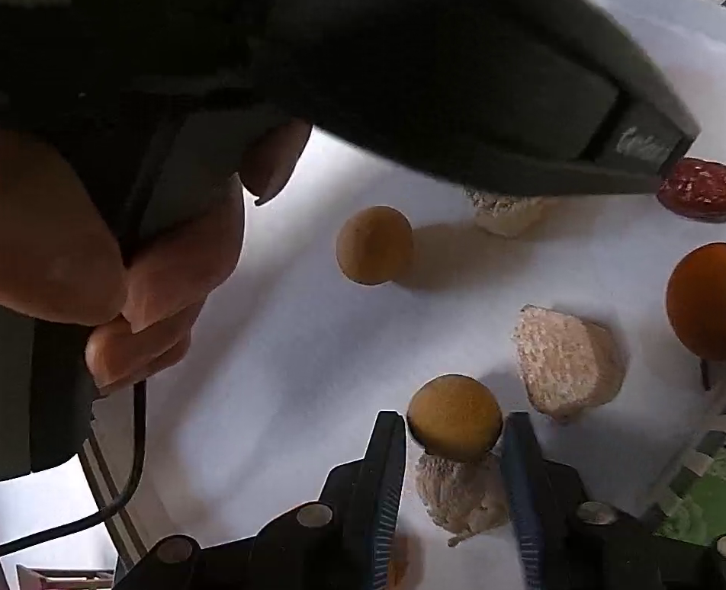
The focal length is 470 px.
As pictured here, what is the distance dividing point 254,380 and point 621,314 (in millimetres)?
145

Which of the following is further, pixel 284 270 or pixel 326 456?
pixel 284 270

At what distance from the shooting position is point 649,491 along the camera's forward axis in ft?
0.345

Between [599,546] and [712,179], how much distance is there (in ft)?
0.362

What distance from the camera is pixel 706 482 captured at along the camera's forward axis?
0.321 ft

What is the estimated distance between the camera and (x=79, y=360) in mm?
82

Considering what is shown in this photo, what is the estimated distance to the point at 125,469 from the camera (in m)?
0.211

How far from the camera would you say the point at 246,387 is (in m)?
0.196

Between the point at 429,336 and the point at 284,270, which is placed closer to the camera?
the point at 429,336

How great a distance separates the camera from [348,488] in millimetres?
89

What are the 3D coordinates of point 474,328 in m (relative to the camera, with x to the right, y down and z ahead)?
(0.036, 0.011, 0.149)

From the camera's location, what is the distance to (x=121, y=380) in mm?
94

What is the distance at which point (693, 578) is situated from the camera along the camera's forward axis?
0.053 metres

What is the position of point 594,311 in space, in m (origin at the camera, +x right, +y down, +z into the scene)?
(0.069, 0.005, 0.129)

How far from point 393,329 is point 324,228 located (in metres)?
0.058

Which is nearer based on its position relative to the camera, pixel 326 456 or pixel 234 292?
pixel 326 456

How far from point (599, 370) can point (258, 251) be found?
15.8cm
